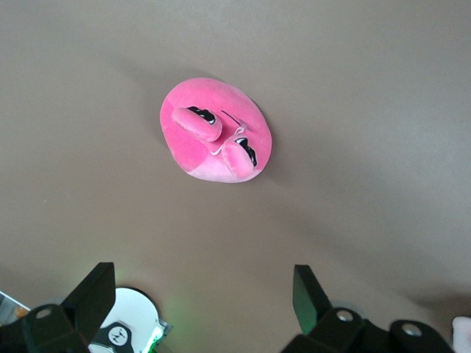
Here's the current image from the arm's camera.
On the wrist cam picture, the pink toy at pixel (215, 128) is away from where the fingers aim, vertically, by 0.09 m up.
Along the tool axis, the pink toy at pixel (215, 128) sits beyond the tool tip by 0.20 m.
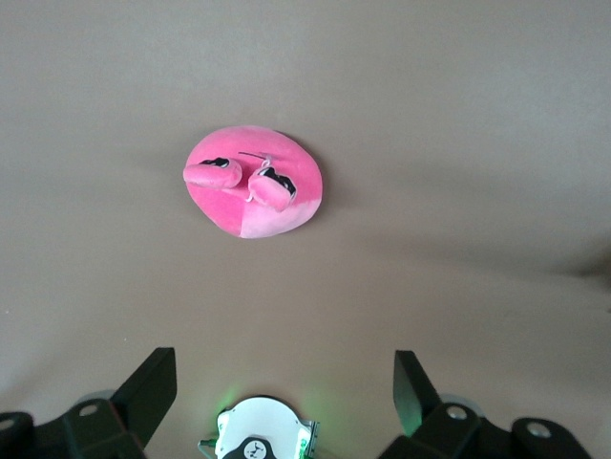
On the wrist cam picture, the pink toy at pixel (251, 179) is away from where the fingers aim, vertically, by 0.10 m up.
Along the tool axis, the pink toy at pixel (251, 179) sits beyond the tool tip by 0.24 m.
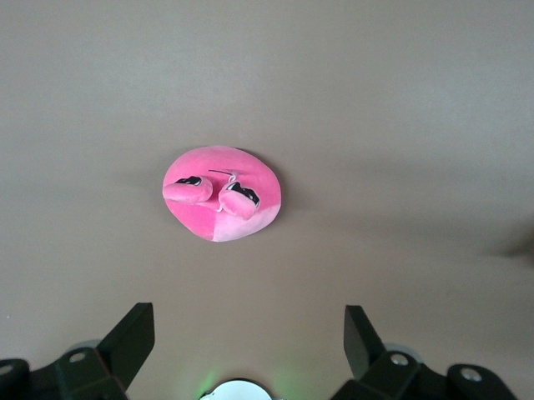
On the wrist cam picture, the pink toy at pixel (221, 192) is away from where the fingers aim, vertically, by 0.06 m up.
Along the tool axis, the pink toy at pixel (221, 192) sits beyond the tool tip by 0.25 m.
